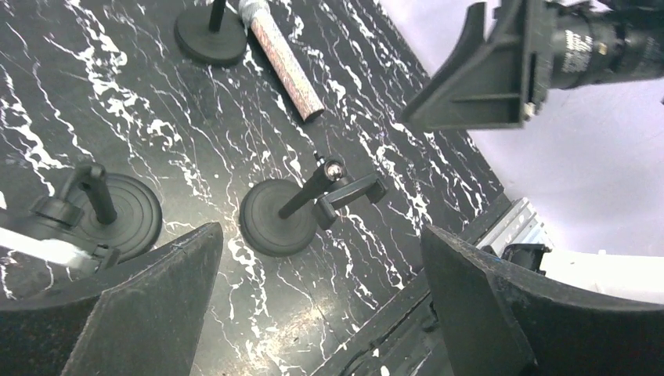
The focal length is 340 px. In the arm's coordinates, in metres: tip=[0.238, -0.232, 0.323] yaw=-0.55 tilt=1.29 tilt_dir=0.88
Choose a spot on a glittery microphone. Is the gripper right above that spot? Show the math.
Glittery microphone: at (312, 110)
Where the gripper would land: (205, 290)
Gap right in the image ≈ 0.119 m
Gap up in the image ≈ 0.279 m
Image right, in the arm's axes = (cos(yaw), sin(yaw)) = (cos(-0.55), sin(-0.55)) = (0.853, -0.523)
Image up, in the arm's axes = (-sin(yaw), cos(yaw)) = (0.523, 0.853)
Move = gap right × image right + gap up × image up = 0.119 × (0.853, -0.523) + 0.279 × (0.523, 0.853) = (0.247, 0.176) m
Goal = tip + move = (0.238, -0.232) + (0.247, 0.176) = (0.485, -0.056) m
Length of the move = √(0.247² + 0.176²) = 0.303 m
Lined up (within 0.02 m)? 0.303 ≥ 0.02, so no
